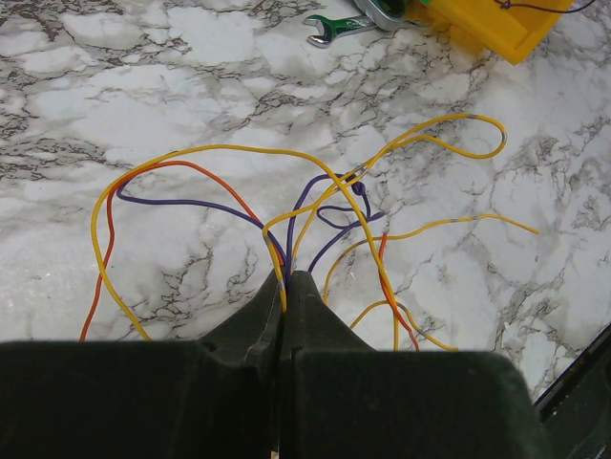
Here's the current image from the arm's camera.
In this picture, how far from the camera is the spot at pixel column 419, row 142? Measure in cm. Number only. 31.7
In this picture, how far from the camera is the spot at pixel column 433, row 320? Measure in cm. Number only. 29.0
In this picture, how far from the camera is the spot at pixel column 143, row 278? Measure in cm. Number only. 20.2
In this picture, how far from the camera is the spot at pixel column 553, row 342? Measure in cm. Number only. 35.4
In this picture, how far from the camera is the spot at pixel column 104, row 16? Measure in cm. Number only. 21.6
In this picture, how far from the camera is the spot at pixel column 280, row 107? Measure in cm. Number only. 26.0
